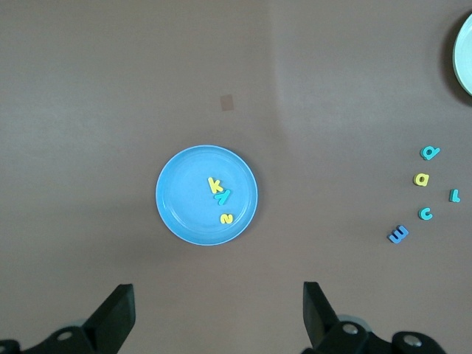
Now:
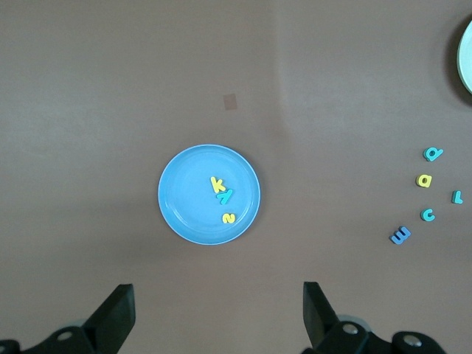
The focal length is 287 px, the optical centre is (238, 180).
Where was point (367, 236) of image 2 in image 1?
[365, 235]
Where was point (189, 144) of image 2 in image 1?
[187, 145]
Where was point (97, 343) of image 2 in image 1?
on the gripper
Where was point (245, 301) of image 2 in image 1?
[243, 301]
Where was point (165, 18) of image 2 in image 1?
[161, 19]
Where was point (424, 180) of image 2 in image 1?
[421, 179]
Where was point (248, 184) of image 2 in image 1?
[245, 185]
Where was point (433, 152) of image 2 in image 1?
[430, 151]
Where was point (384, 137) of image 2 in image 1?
[381, 136]
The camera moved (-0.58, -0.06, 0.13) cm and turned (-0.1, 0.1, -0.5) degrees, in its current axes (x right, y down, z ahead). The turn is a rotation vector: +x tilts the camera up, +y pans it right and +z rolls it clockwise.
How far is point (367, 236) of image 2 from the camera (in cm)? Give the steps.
Match in image 1: (365, 235)
Lens distortion: small
With the camera's turn undone = (365, 235) rotated by (0.1, -0.1, 0.5) degrees = (364, 236)
Parallax in x = 364 - 367 = -3 px, too small to triangulate
Estimated depth ~ 59.0 cm
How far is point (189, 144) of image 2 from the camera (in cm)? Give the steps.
Match in image 1: (187, 145)
Lens distortion: small
With the camera's turn undone = (187, 145) rotated by (0.1, -0.1, 0.5) degrees = (187, 144)
Parallax in x = 187 - 189 = -2 px, too small to triangulate
Estimated depth ~ 56.6 cm
